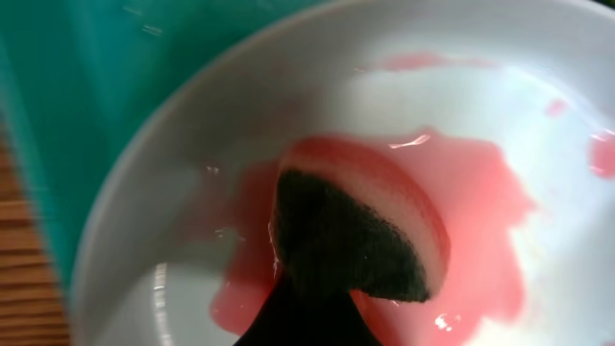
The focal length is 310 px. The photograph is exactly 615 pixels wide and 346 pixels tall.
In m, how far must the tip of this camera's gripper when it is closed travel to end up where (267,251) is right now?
0.015

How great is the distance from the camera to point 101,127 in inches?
3.31

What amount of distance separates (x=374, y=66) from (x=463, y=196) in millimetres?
48

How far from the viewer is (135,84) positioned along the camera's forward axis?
0.270 feet

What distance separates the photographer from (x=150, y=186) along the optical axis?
8.9 centimetres

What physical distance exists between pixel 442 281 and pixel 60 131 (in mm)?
120

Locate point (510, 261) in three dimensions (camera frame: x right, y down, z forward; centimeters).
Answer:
(6.7, 2.9, 10.3)

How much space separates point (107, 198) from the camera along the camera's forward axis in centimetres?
8.7

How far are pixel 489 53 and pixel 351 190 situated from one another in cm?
5.2

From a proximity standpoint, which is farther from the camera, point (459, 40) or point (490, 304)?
point (490, 304)

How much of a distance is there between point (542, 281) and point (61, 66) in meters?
0.157

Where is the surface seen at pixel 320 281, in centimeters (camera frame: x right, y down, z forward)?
(0.3, 2.6, 7.6)

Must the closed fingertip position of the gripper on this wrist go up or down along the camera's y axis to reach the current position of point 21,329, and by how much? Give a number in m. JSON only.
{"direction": "down", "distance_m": 0.018}

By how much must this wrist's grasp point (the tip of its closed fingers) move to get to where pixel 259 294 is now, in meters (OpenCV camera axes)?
(-0.014, 0.004, 0.003)

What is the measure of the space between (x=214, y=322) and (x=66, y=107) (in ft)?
0.248

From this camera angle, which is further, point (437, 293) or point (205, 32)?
point (437, 293)

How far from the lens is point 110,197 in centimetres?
8.7

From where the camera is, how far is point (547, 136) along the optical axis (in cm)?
9.1

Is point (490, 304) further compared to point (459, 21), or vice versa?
point (490, 304)

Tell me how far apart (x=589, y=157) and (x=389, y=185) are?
0.201 ft

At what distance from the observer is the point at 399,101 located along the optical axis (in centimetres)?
8.8

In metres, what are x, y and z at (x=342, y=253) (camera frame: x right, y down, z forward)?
(0.009, 0.021, 0.081)

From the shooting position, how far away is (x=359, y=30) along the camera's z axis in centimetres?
8.1

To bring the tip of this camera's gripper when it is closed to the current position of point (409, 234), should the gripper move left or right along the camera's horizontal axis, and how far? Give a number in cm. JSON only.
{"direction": "right", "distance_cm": 3.1}

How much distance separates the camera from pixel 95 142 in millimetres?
84
